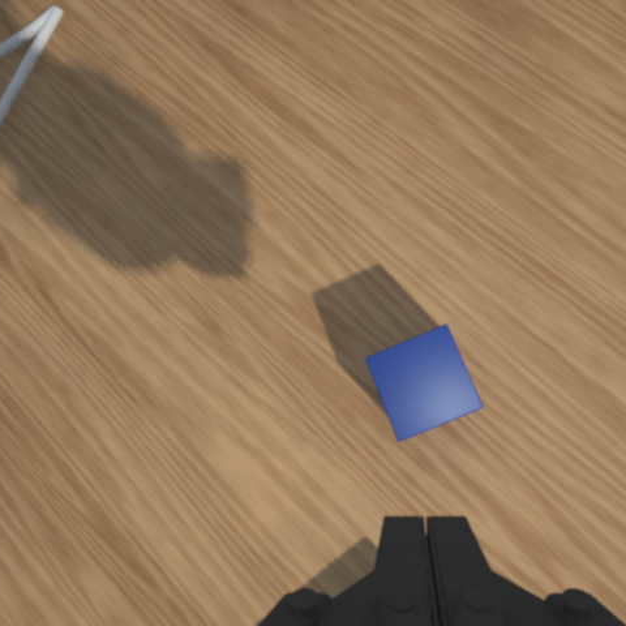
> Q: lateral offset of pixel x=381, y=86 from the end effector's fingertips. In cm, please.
0.8 cm to the left
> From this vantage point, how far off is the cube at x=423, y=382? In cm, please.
18.6 cm
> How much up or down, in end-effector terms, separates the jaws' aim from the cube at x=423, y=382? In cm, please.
0.9 cm up
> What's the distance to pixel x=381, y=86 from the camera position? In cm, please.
24.4 cm
